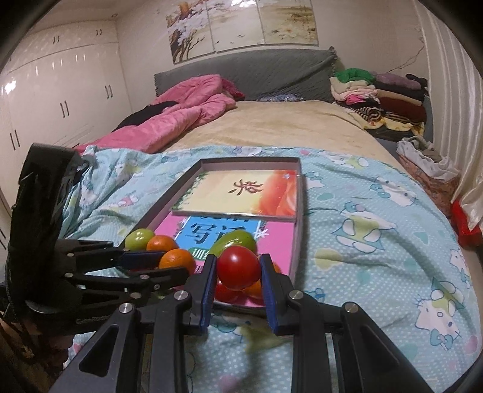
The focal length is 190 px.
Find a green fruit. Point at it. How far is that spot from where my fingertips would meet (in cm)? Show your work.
Where the fingertips would meet: at (241, 263), depth ≈ 12.9 cm
Green fruit: at (237, 238), depth ≈ 18.4 cm
Ahead = object depth − fingertip depth = 18.4 − 12.9 = 5.5 cm
Right of the fingertips ≈ -0.3 cm
Down from the fingertips ≈ -1.1 cm
Total distance = √(ahead² + right² + down²) = √(5.5² + (-0.3)² + (-1.1)²) = 5.6 cm
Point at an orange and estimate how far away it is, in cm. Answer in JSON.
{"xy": [175, 258], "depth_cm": 16.7}
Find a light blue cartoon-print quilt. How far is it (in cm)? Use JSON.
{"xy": [379, 247], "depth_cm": 17.5}
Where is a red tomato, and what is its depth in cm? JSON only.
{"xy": [238, 269], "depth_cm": 10.2}
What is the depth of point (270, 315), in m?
0.075
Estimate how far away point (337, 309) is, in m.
0.066
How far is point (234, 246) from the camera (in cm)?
11.4
